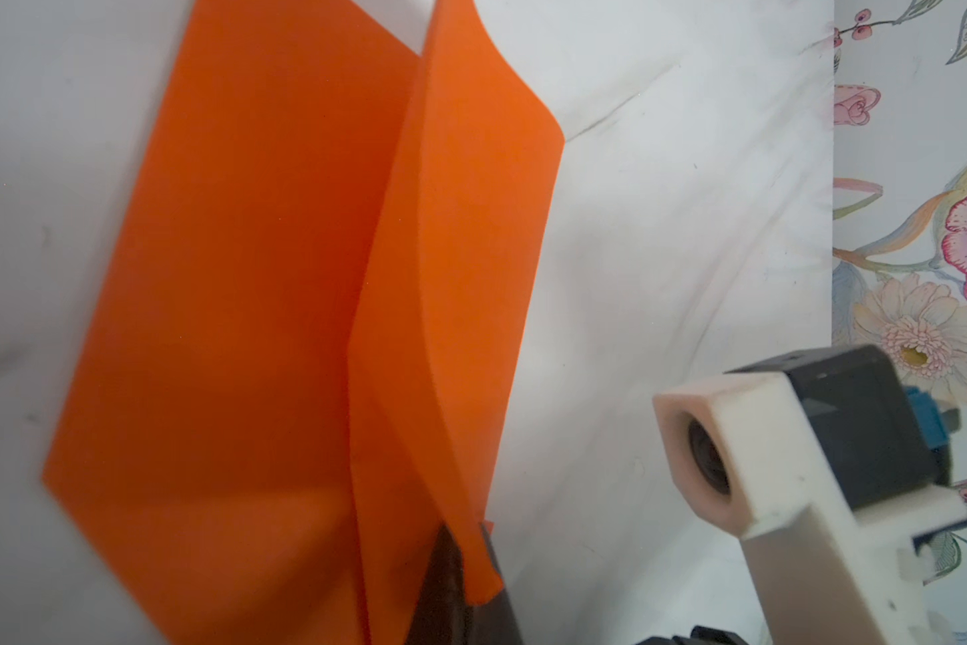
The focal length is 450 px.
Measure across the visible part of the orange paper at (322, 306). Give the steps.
Actual size ≈ 10.1 cm
Opposite edges: (107, 276), (521, 334)
Size in pixels = √((521 − 107)² + (334 − 276)²) = 418 px
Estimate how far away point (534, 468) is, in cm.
14.6
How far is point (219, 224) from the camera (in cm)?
8.2
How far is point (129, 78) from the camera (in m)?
0.073
